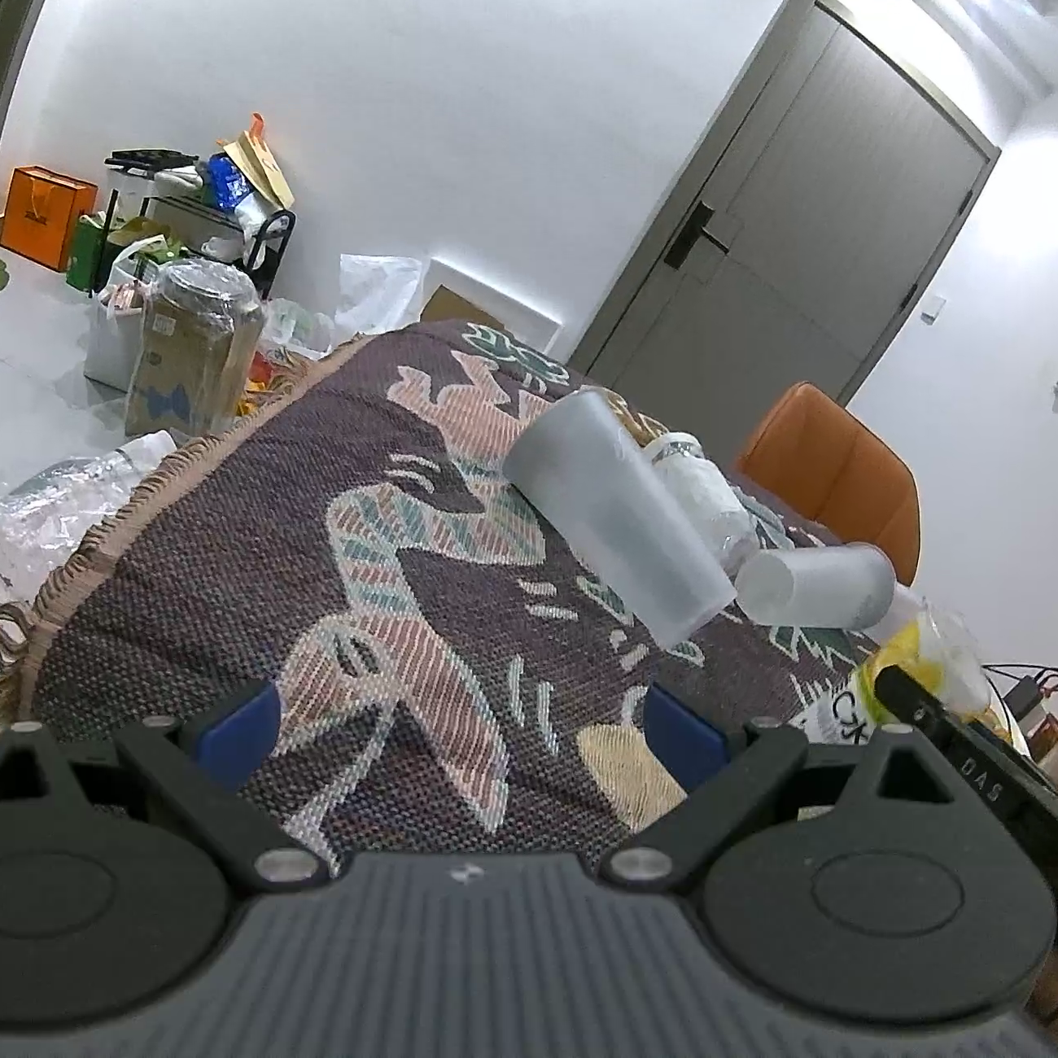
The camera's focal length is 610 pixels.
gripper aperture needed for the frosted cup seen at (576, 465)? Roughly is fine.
roughly 7 cm

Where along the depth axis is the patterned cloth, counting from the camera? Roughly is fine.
roughly 28 cm

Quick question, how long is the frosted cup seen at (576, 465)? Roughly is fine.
roughly 15 cm

